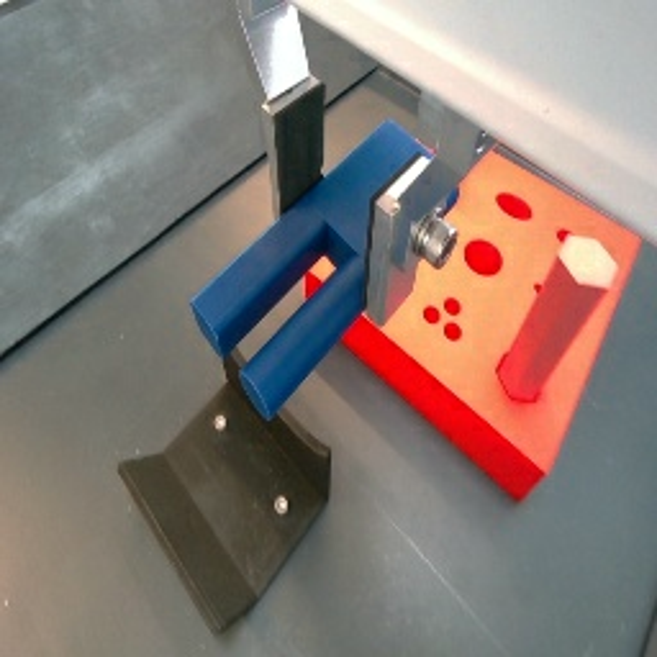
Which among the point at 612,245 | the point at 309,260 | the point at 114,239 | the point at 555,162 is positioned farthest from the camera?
the point at 114,239

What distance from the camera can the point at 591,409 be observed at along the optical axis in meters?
0.355

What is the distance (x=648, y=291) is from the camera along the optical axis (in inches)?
16.37

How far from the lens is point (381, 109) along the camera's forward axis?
560 mm

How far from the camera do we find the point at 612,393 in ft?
1.187

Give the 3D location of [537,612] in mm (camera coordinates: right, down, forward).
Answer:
(155, 153, 284)

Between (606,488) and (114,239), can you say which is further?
(114,239)

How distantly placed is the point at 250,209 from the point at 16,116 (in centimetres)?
23.2

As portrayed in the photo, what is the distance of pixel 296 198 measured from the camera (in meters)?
0.148

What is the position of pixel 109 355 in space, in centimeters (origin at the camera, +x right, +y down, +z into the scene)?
(-20.1, 1.9, 37.9)

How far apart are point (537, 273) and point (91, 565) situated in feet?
1.350

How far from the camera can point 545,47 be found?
5.8cm

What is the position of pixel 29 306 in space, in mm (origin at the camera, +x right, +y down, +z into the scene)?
(-280, -16, 381)

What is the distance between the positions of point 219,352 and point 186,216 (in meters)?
0.368

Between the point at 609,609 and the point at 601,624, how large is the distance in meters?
0.011

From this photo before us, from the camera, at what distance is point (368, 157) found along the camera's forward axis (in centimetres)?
15.5

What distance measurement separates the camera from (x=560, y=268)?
0.234 metres

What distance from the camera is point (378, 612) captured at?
0.933ft

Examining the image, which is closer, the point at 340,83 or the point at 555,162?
the point at 555,162

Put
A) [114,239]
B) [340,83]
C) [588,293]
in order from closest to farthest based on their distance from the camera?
1. [588,293]
2. [114,239]
3. [340,83]

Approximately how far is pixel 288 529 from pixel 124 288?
25.7cm

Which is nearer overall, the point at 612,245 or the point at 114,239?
the point at 612,245

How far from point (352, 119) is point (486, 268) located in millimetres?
265
